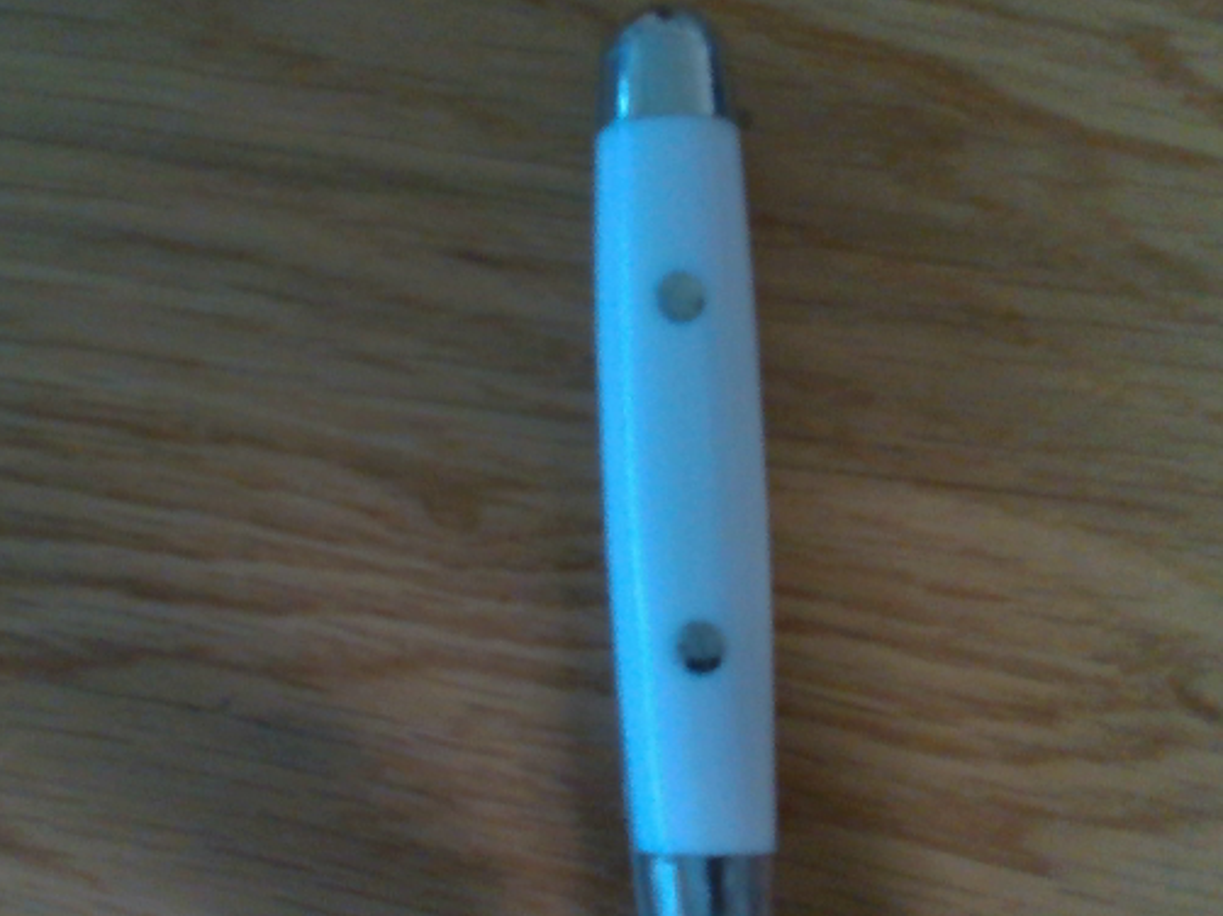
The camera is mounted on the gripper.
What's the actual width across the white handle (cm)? Around 1.5 cm, I'd say.
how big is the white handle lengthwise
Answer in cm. 7.0 cm or so.
